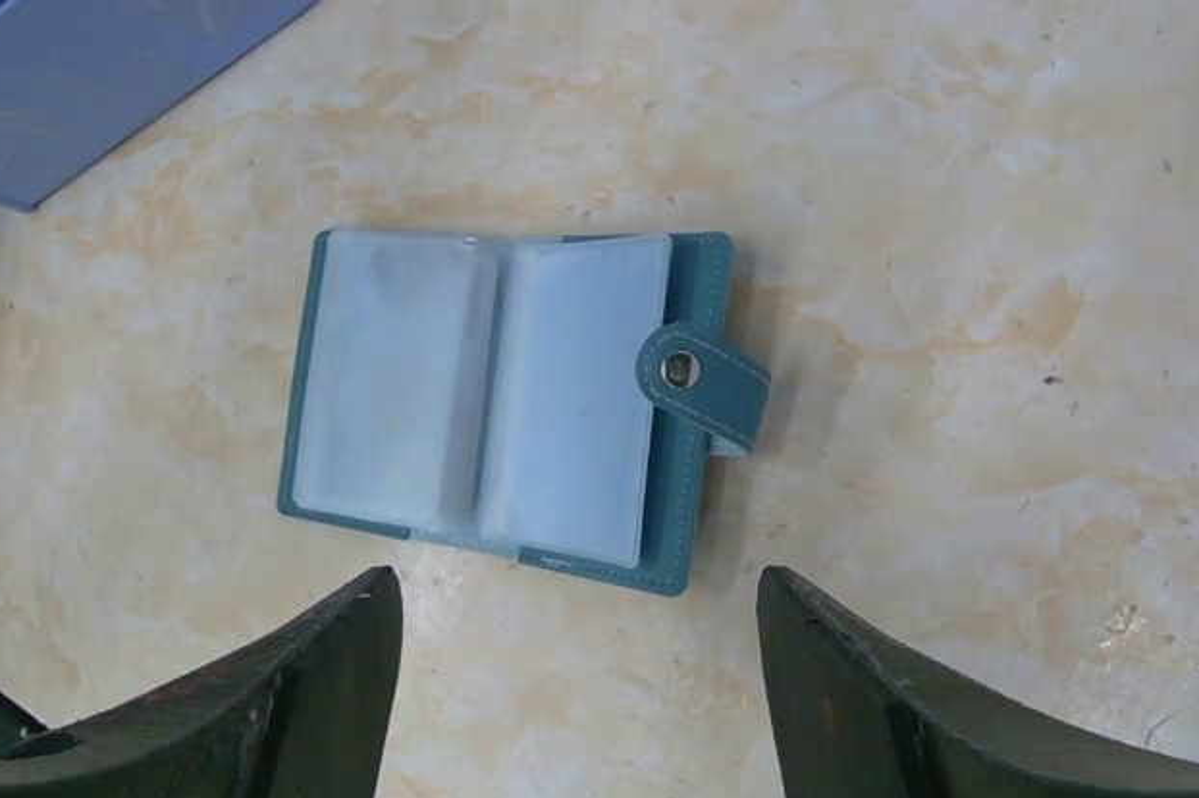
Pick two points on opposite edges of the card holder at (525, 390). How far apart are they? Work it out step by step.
True span ≈ 9.8 cm
Edges: (500, 551), (555, 240)
Apparent span = √((555 - 500)² + (551 - 240)²) = 316 px
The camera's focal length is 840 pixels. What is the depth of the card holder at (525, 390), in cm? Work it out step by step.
Distance from the camera = focal length · true span / apparent span = 840 · 9.8 / 316 = 26.1 cm
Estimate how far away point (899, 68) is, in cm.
23.7
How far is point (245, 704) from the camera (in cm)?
8.4
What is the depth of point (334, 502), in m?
0.28
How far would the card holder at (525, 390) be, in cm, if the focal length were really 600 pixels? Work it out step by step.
Distance from the camera = focal length · true span / apparent span = 600 · 9.8 / 316 = 18.6 cm
